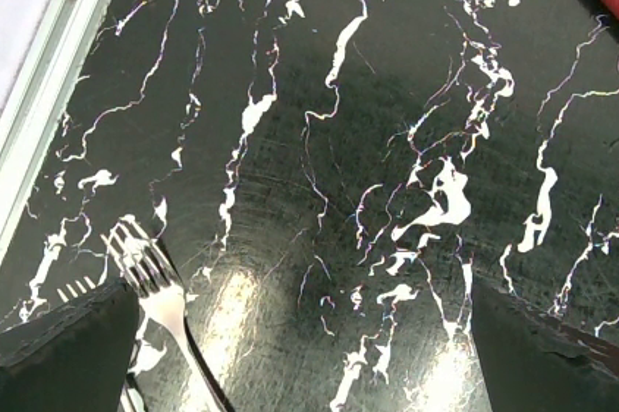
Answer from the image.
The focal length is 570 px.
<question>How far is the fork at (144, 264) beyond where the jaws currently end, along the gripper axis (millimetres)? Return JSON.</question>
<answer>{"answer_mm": 115}</answer>
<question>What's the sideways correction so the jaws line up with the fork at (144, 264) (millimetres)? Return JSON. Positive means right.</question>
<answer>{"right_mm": -98}</answer>
